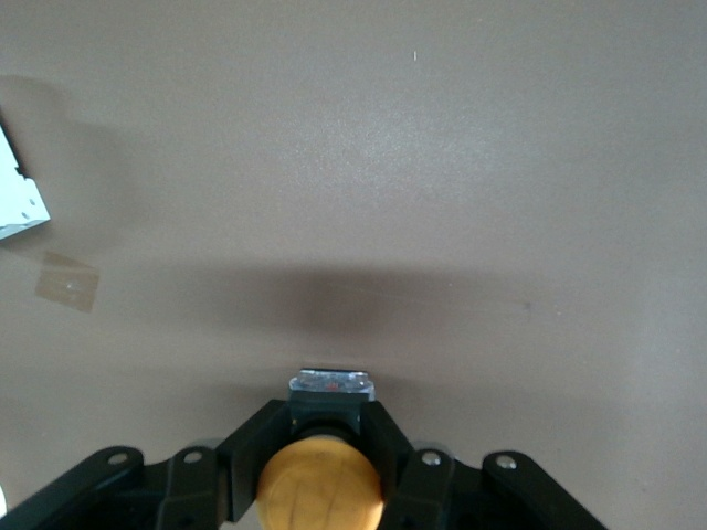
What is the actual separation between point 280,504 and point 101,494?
0.049 meters

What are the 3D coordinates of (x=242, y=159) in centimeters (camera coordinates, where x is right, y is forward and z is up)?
(-5.3, 19.7, 5.0)

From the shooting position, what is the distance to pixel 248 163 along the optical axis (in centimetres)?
19.7

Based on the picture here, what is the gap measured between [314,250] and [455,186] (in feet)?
0.234

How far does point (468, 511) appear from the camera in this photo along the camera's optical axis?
102 millimetres

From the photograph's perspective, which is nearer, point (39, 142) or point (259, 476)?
point (259, 476)

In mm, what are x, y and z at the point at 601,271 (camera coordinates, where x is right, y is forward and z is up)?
(113, 196, -2)

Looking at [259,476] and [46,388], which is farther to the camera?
[46,388]

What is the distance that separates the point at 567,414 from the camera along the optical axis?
204 millimetres

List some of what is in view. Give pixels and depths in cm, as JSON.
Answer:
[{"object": "yellow button", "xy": [320, 486], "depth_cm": 12.7}]

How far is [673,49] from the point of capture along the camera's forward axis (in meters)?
0.184

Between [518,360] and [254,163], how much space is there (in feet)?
0.507

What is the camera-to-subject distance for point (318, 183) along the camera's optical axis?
197 millimetres

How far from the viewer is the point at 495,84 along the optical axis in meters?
0.189

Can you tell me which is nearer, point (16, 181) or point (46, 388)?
point (16, 181)

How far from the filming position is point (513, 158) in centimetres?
19.2

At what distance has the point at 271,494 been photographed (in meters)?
0.126

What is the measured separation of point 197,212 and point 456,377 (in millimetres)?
146
